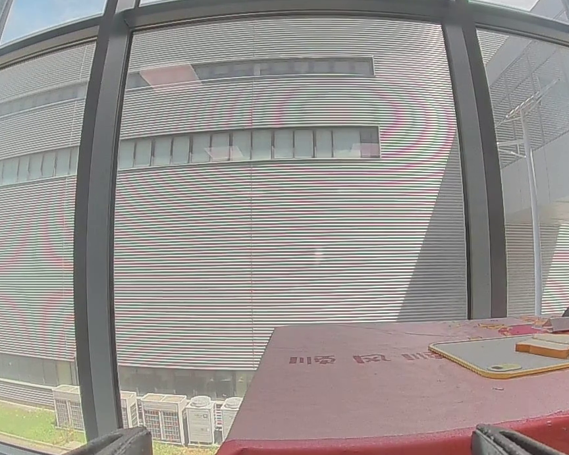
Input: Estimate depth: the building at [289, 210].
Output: 1.3 m
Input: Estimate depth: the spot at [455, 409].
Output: 0.3 m
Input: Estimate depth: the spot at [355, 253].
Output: 1.2 m
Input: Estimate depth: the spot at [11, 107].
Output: 1.4 m
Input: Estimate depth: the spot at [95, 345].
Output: 1.1 m
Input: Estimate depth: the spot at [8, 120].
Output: 1.4 m
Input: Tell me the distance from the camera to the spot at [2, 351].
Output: 1.3 m
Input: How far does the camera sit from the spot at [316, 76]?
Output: 1.3 m
